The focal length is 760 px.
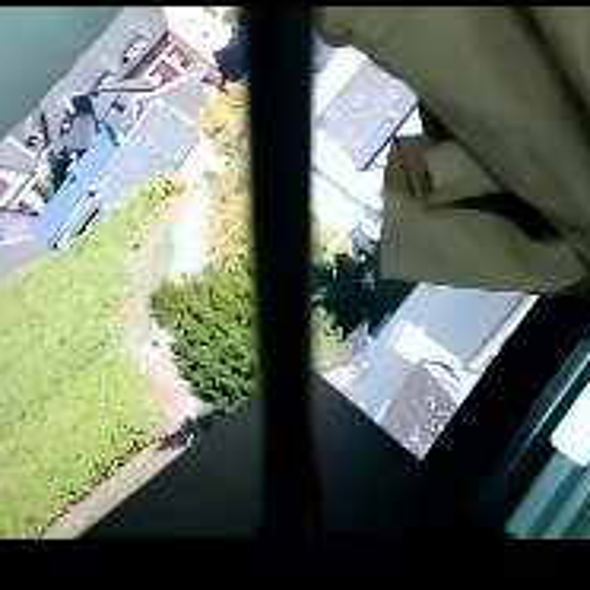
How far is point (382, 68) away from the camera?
1.219ft

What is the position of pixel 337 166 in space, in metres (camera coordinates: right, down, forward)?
(0.022, -0.067, 0.400)

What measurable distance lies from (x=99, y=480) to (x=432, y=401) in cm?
18.1

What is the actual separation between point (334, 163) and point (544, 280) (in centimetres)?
12.5

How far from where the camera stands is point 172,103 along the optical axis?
38.4 centimetres

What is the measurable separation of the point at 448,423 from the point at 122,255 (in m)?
0.198

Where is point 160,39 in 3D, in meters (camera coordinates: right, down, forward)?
(-0.068, -0.129, 0.382)

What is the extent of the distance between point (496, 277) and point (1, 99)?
0.866 feet

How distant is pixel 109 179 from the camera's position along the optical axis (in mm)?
381

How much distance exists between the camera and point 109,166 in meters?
0.381

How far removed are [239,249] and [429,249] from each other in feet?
0.320

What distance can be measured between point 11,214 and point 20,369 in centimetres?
7.8

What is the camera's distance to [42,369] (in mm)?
382

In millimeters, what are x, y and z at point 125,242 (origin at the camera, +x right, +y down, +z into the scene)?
(-86, -27, 384)

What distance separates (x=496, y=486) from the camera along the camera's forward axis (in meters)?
0.430

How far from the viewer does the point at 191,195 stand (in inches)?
15.22

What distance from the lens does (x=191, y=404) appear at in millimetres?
392

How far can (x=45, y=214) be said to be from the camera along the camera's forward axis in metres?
0.378
